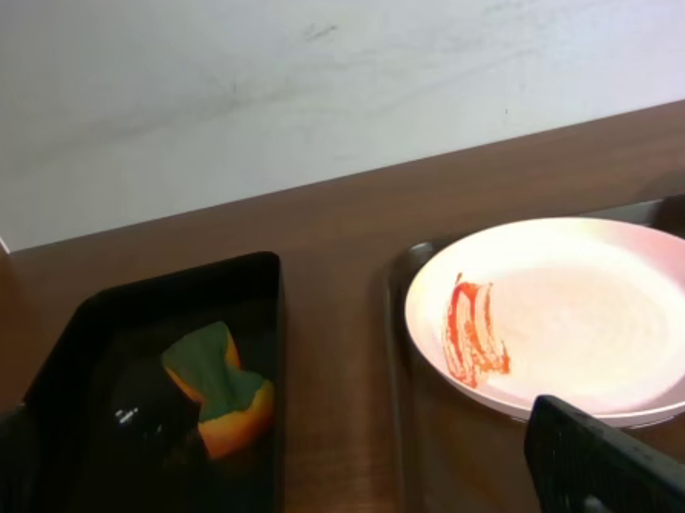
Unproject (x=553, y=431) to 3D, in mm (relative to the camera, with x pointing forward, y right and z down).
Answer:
(92, 37, 31)

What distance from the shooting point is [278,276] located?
1.271 feet

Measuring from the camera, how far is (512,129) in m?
0.596

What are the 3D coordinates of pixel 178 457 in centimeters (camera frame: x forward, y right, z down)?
(30.5, -10.4, 12.7)

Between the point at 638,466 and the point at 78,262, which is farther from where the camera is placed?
the point at 78,262

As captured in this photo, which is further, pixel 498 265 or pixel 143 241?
pixel 143 241

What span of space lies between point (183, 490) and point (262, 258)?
0.630ft

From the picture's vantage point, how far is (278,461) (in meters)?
0.265

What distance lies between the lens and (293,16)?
52.8 cm

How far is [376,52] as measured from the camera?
21.63 inches

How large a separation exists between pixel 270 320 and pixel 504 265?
7.31 inches

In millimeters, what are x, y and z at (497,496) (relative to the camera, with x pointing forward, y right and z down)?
(247, 73, 115)

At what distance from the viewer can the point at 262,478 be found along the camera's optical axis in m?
0.280

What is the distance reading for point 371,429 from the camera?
29.4 cm

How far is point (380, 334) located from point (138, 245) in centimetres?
36.9

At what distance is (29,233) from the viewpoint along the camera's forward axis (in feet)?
2.213

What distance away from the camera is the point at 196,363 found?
33.0cm

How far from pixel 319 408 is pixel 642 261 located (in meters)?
0.234

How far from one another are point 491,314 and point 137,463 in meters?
0.254

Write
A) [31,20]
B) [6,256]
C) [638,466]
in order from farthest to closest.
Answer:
[6,256], [31,20], [638,466]

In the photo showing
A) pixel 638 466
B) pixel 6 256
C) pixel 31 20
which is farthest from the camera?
pixel 6 256

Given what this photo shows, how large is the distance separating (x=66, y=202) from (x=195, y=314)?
354 mm

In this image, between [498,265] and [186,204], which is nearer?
[498,265]
